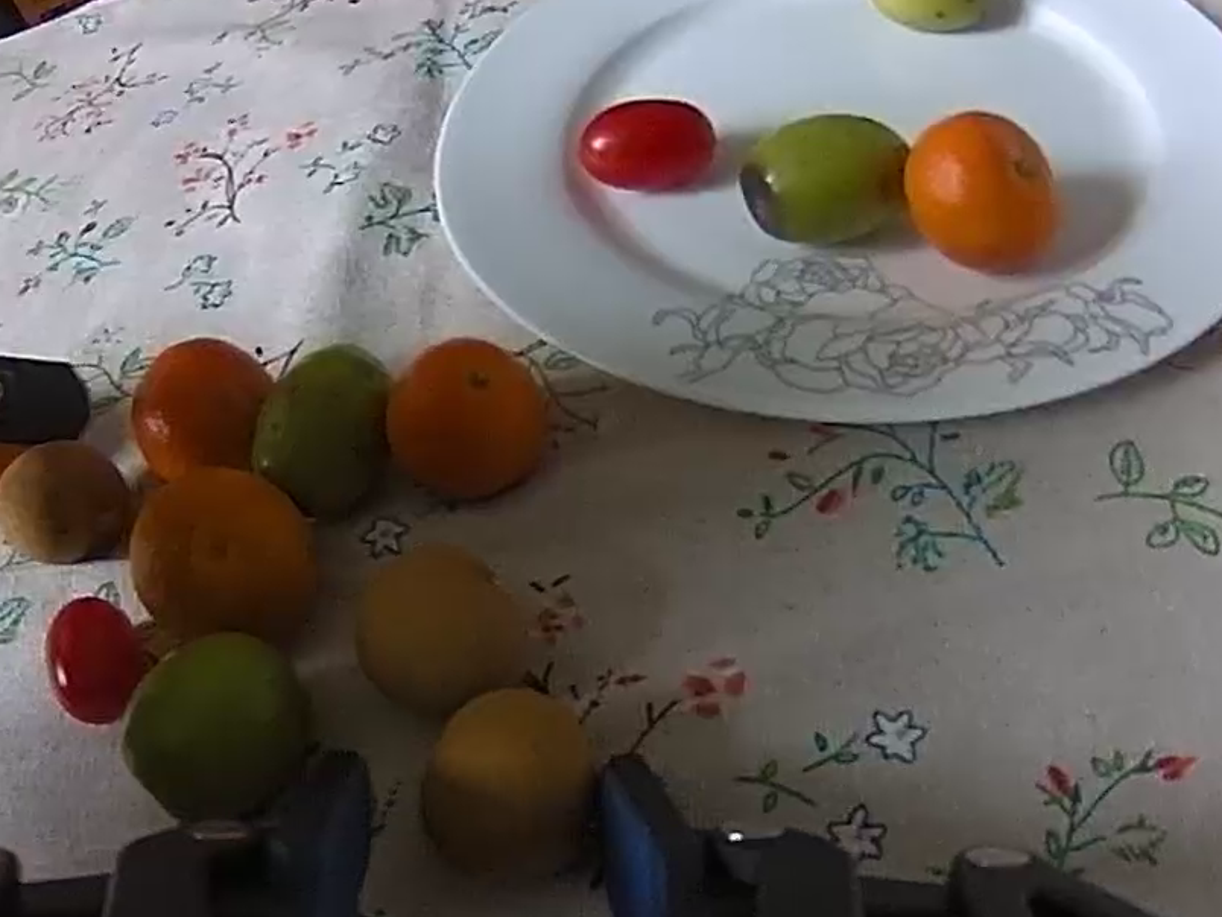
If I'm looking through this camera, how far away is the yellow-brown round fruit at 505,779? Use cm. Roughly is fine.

Approximately 14 cm

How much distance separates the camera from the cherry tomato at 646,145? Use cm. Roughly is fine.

Approximately 24 cm

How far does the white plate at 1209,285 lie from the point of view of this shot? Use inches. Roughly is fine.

Approximately 7 in

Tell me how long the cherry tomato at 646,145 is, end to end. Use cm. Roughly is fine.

Approximately 3 cm

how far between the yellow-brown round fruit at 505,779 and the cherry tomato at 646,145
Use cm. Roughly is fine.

Approximately 16 cm

